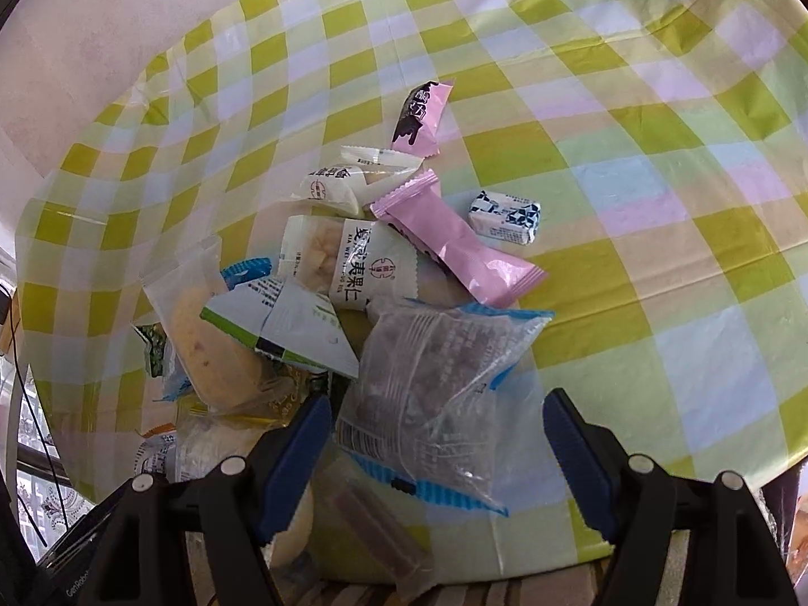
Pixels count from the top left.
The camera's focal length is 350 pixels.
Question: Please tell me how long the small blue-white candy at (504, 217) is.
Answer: About 36 millimetres.

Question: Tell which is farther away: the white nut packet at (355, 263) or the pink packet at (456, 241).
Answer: The white nut packet.

